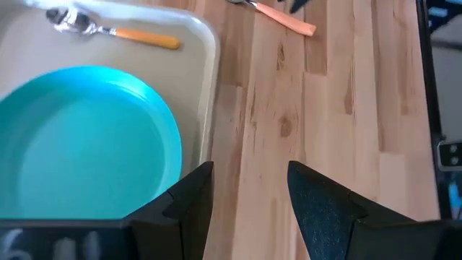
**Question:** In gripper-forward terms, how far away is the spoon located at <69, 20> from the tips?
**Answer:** Roughly 0.279 m ahead of the tips.

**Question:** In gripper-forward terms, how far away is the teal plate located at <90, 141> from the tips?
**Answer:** Roughly 0.197 m ahead of the tips.

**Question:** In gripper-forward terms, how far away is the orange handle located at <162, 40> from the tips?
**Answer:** Roughly 0.295 m ahead of the tips.

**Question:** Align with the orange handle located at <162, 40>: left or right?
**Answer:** Going by the photo, left.

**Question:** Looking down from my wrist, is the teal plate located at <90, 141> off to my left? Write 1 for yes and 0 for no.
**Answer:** 1

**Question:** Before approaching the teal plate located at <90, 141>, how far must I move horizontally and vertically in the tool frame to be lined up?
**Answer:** The gripper should go 0.206 m left and 0.066 m down.

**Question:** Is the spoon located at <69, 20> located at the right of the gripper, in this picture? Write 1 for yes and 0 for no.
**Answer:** 0

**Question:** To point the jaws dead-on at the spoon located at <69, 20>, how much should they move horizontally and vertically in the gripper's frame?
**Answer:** The in-plane displacement from the gripper axis to the spoon located at <69, 20> amounts to 0.251 m left and 0.094 m up.

